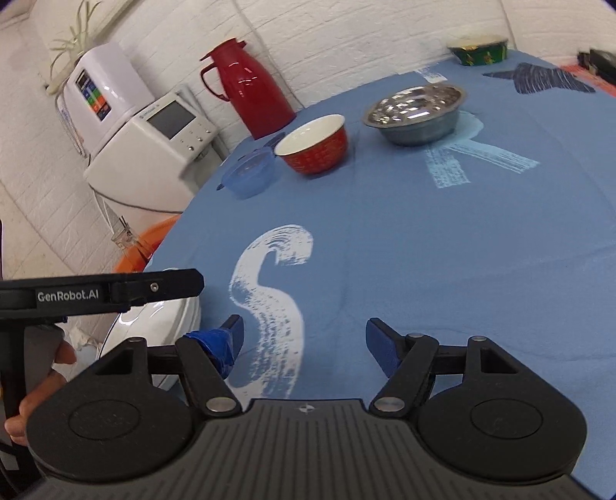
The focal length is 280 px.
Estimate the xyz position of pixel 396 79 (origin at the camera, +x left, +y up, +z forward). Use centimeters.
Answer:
(-22.1, 42.7, 60.0)

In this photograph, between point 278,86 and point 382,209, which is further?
point 278,86

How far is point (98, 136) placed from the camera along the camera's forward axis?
684 mm

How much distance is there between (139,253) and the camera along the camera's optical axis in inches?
31.70

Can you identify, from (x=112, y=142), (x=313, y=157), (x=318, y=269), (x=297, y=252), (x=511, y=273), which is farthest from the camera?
(x=112, y=142)

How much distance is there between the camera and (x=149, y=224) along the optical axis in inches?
35.90

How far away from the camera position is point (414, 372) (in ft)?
0.225

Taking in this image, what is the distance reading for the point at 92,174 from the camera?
77.4cm

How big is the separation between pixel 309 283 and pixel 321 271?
0.60 inches

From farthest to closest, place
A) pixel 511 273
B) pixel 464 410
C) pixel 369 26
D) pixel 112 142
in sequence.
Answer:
1. pixel 112 142
2. pixel 369 26
3. pixel 511 273
4. pixel 464 410

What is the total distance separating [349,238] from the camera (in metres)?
0.269

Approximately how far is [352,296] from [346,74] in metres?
0.697

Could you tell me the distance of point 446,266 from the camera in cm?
19.3

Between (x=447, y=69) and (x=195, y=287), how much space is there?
686mm

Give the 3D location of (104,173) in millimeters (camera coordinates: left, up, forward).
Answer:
(683, 260, 761)

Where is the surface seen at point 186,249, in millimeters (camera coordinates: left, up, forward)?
(201, 3, 449)

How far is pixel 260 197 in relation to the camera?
439 mm

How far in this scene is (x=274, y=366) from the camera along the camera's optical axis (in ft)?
0.677

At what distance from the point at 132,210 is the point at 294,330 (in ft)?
2.988

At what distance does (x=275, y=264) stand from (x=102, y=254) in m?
0.975

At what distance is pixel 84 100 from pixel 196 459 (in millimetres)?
1001

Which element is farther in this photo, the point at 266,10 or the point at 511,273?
the point at 266,10

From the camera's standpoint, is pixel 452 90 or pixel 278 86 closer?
pixel 452 90
